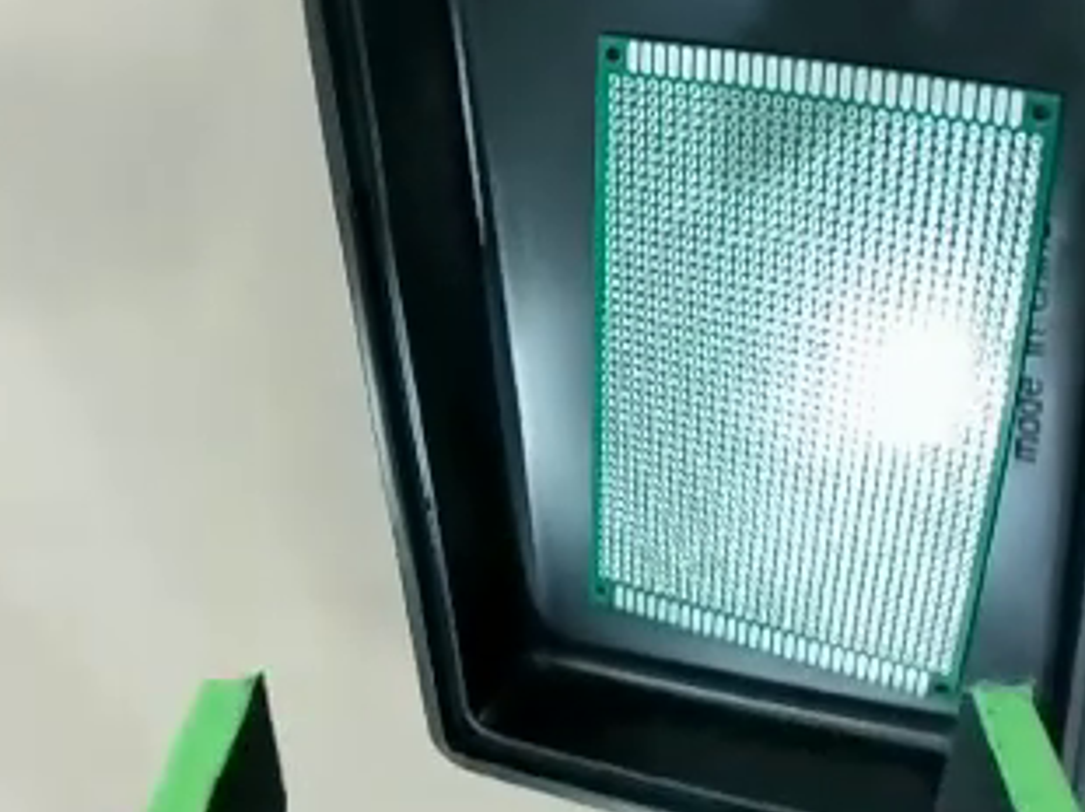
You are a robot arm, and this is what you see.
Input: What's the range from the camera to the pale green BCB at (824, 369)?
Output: 22.0 centimeters
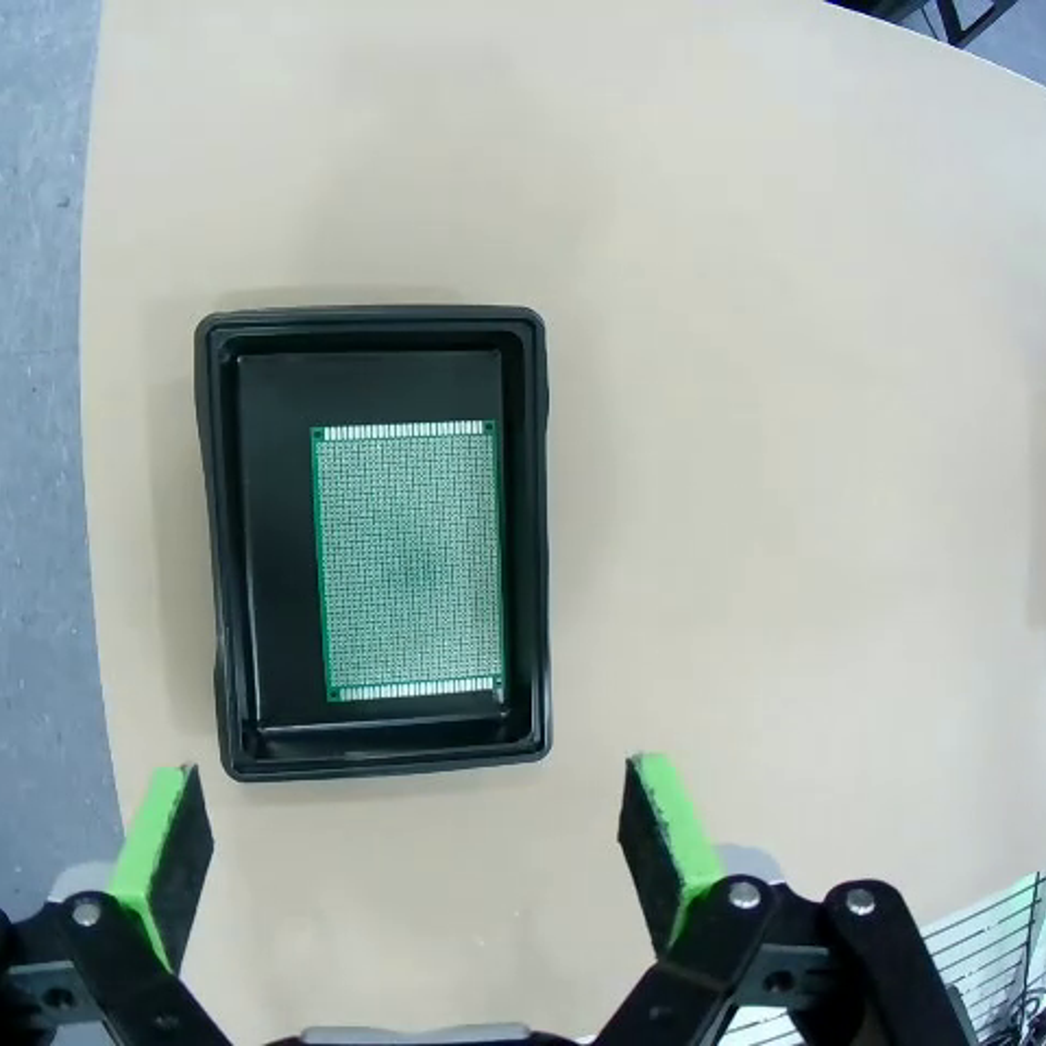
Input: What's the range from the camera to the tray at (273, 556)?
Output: 33.1 centimeters
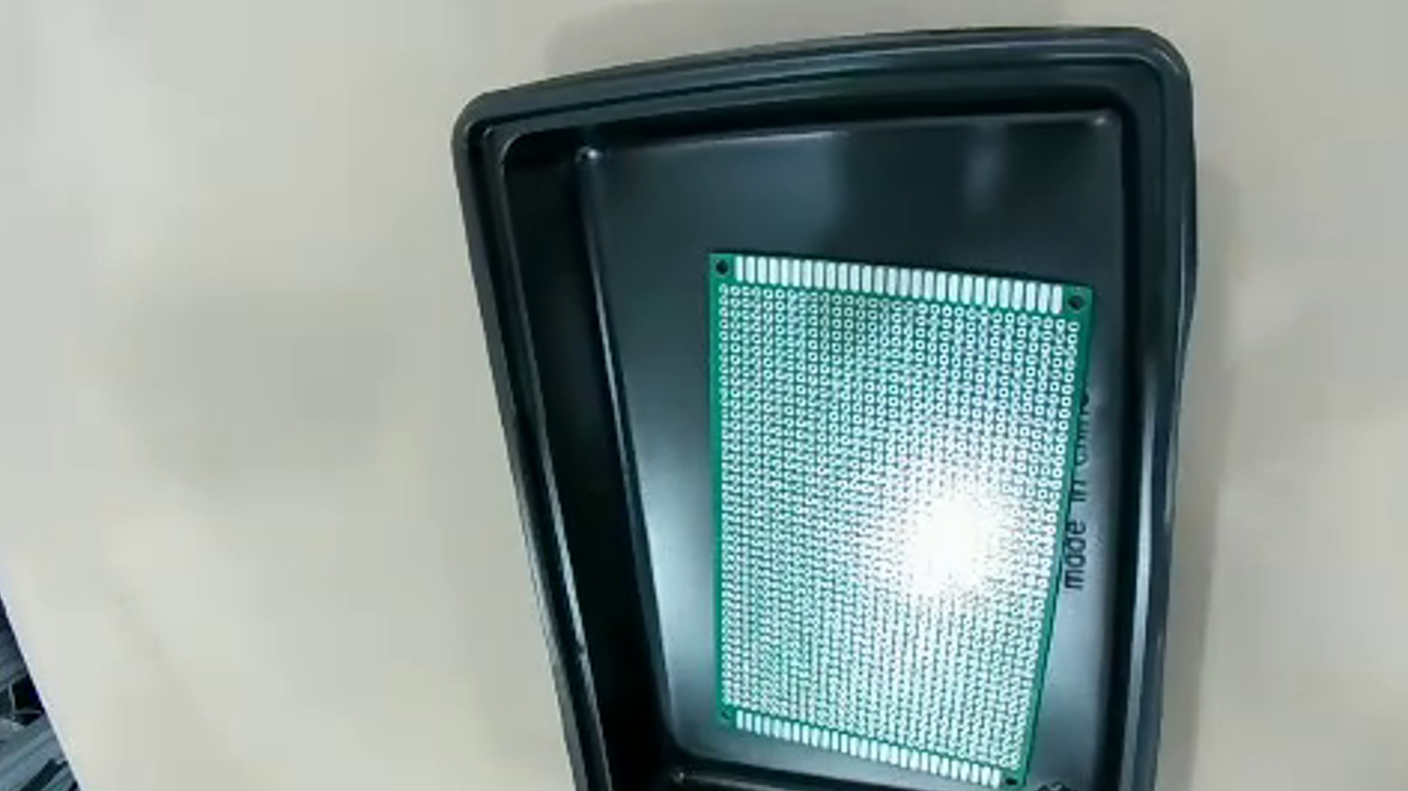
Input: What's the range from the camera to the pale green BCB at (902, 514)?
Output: 22.9 centimeters
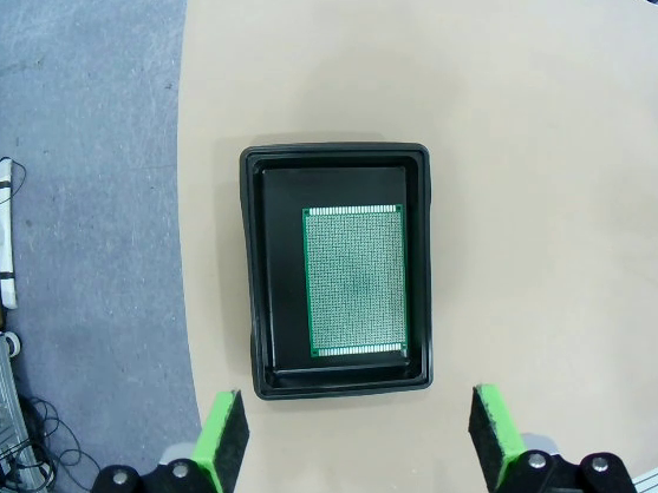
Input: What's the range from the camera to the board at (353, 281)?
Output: 33.8 centimeters
